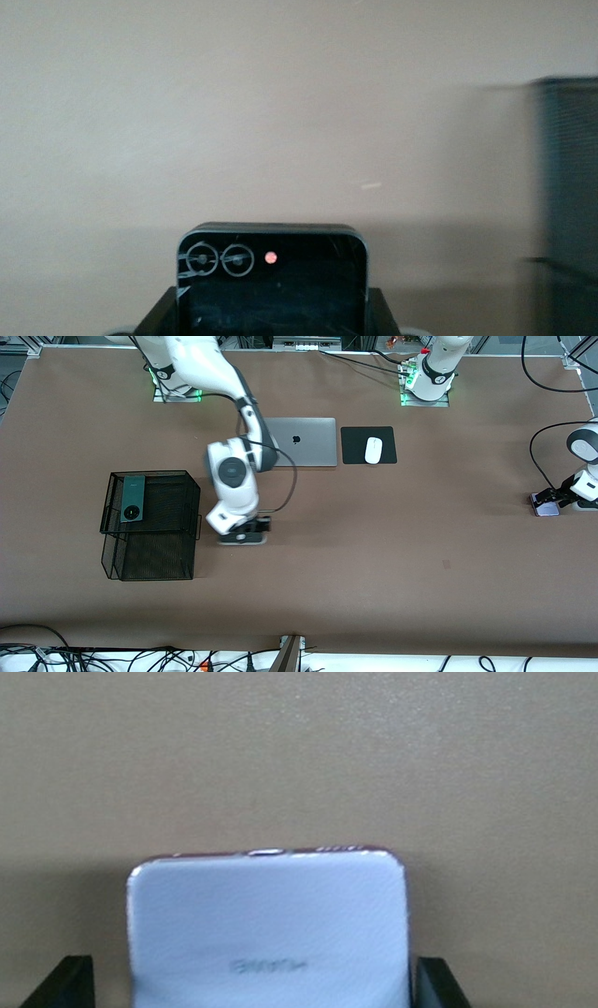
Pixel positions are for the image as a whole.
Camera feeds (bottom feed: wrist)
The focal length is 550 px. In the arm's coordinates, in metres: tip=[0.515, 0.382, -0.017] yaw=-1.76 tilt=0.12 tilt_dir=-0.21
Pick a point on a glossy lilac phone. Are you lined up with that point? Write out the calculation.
Glossy lilac phone: at (272, 970)
Going straight down, the gripper lands at: (254, 969)
Offset right in the image ≈ 0.007 m
Offset up in the image ≈ 0.008 m
Image right, in the arm's axes = (cos(yaw), sin(yaw)) = (cos(-1.76), sin(-1.76)) = (-0.188, -0.982)
Image up, in the arm's axes = (-sin(yaw), cos(yaw)) = (0.982, -0.188)
Move = offset right × image right + offset up × image up = 0.007 × (-0.188, -0.982) + 0.008 × (0.982, -0.188) = (0.007, -0.008) m
Target = tip + move = (0.515, 0.382) + (0.007, -0.008) = (0.522, 0.374) m
Distance to move = √(0.007² + (-0.008)²) = 0.011 m
Lined up (within 0.02 m)? 0.011 < 0.02, so yes
